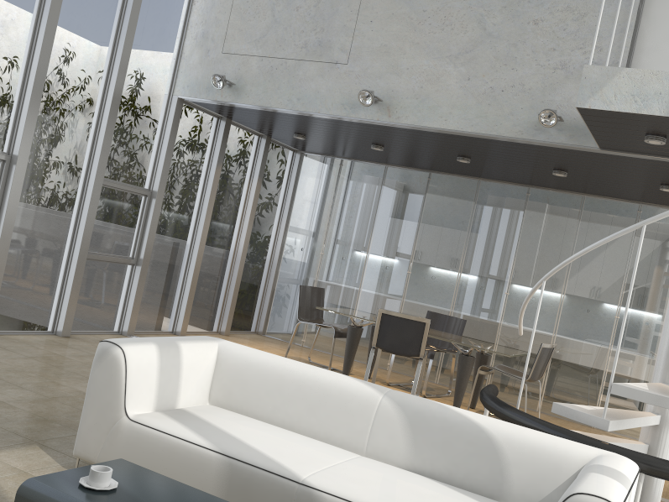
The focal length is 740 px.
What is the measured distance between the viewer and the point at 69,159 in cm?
729

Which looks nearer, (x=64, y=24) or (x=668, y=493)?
(x=668, y=493)

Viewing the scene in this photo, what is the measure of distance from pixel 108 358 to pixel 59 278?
4.02 metres

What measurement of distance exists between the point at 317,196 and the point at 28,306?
4.45m

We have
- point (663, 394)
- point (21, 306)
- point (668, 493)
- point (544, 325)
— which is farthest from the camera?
point (544, 325)

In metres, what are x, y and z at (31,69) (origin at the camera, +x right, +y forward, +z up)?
(-2.66, 6.69, 1.60)

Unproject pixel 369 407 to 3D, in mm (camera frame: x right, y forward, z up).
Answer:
(185, 3887, -820)

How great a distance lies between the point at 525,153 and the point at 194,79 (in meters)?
3.66

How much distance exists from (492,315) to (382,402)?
5.60 m

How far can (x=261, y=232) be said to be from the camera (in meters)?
10.4

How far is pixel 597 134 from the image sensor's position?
5.71 metres

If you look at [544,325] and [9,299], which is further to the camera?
[544,325]

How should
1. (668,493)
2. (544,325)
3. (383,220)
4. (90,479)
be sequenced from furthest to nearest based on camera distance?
(383,220)
(544,325)
(668,493)
(90,479)

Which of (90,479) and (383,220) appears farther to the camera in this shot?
(383,220)

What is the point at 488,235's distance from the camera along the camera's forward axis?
30.7ft

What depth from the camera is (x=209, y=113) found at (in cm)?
897

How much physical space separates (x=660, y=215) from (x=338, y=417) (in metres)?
2.02

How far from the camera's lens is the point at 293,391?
13.4 ft

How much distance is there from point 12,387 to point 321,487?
295 centimetres

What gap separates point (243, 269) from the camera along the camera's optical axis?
9.99m

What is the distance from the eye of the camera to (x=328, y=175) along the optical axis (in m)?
10.5

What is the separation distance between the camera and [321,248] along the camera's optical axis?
10389 millimetres

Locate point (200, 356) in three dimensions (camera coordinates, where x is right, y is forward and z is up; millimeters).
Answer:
(-759, 4255, -597)
